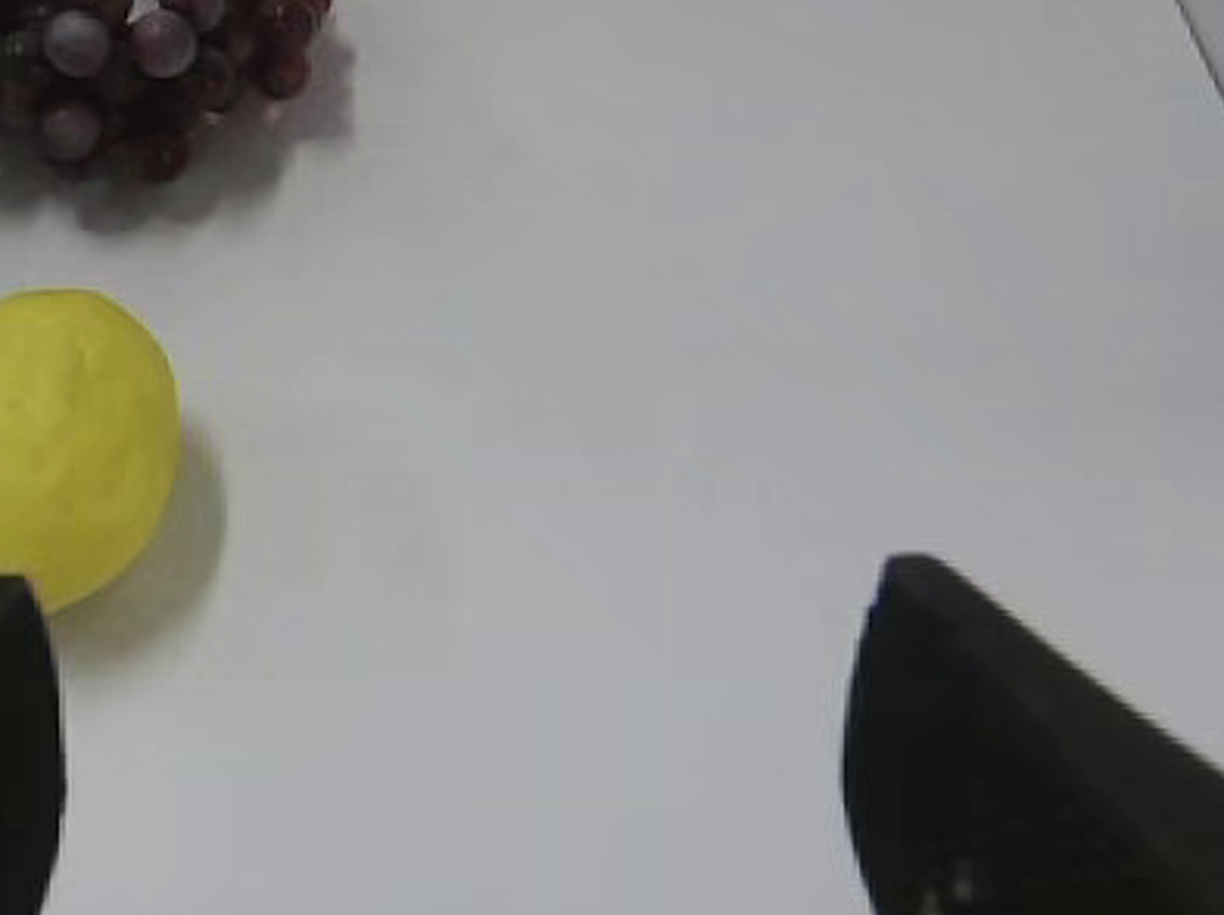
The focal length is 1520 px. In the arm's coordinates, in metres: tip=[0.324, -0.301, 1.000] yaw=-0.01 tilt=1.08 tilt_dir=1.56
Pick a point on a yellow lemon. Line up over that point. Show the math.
Yellow lemon: at (51, 440)
Spot straight below the gripper: below the image
Gap right in the image ≈ -0.085 m
Gap up in the image ≈ 0.139 m
Image right, in the arm's axes = (cos(yaw), sin(yaw)) = (cos(-0.01), sin(-0.01)) = (1.000, -0.010)
Image up, in the arm's axes = (-sin(yaw), cos(yaw)) = (0.010, 1.000)
Move = gap right × image right + gap up × image up = -0.085 × (1.000, -0.010) + 0.139 × (0.010, 1.000) = (-0.084, 0.140) m
Target = tip + move = (0.324, -0.301) + (-0.084, 0.140) = (0.240, -0.161) m
Distance to move = √((-0.084)² + 0.140²) = 0.163 m
Lined up before moving (within 0.02 m)? 0.163 ≥ 0.02, so no
